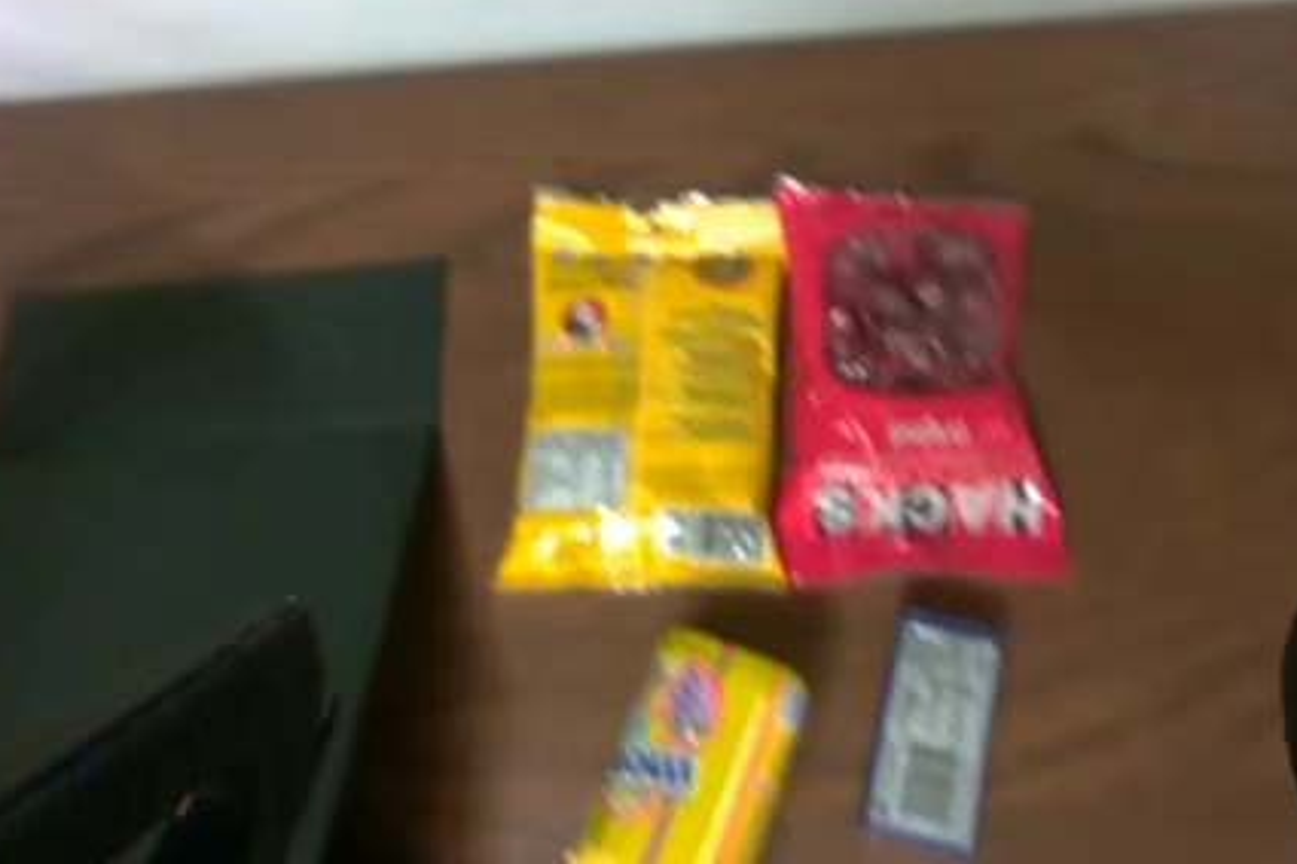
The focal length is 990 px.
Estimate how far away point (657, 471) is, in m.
0.382
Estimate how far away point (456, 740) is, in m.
0.375
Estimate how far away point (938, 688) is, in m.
0.356
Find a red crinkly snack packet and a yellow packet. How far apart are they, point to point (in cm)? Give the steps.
Red crinkly snack packet: at (914, 477), depth ≈ 38.4 cm
Yellow packet: at (657, 282), depth ≈ 41.8 cm
Difference in the image plane ≈ 12.9 cm
Depth difference = 41.8 - 38.4 = 3.4 cm
Straight-line distance = √(difference in the image plane² + depth difference²) = √(12.9² + 3.4²) = 13.3 cm
